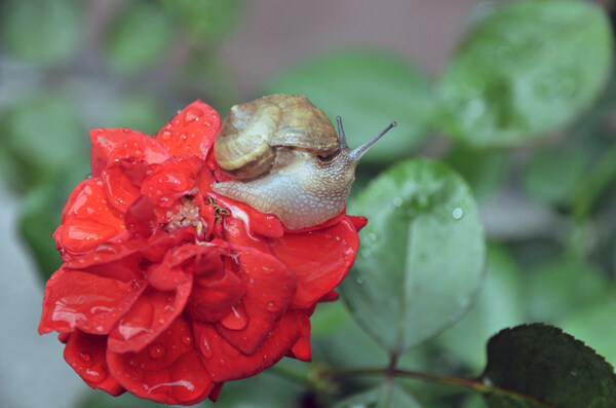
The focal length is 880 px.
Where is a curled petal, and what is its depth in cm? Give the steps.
Pixel: (242, 362)
Edge pixels: (201, 359), (299, 336)
Size in the image = sqrt((299 - 201)^2 + (359 - 336)^2) = 101 px
Physical size: about 1.8 cm
Distance from the camera = focal length * physical size / size in the image = 880 * 1.8 / 101 = 15.7 cm
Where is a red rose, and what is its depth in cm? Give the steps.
Pixel: (181, 270)
Edge pixels: (58, 230), (335, 298)
Size in the image = sqrt((335 - 58)^2 + (298 - 230)^2) = 285 px
Physical size: about 5.1 cm
Distance from the camera = focal length * physical size / size in the image = 880 * 5.1 / 285 = 15.7 cm
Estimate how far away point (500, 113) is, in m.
0.236
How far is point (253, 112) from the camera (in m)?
0.161
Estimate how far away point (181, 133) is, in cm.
17.3
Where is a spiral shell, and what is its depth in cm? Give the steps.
Pixel: (271, 134)
Edge pixels: (214, 150), (328, 118)
Size in the image = sqrt((328 - 214)^2 + (150 - 118)^2) = 118 px
Physical size: about 2.2 cm
Distance from the camera = focal length * physical size / size in the image = 880 * 2.2 / 118 = 16.4 cm
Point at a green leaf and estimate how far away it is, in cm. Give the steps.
Pixel: (415, 254)
Edge pixels: (396, 353), (431, 161)
Size in the image = sqrt((431 - 396)^2 + (353 - 161)^2) = 195 px
Physical size: about 4.4 cm
Distance from the camera = focal length * physical size / size in the image = 880 * 4.4 / 195 = 19.9 cm
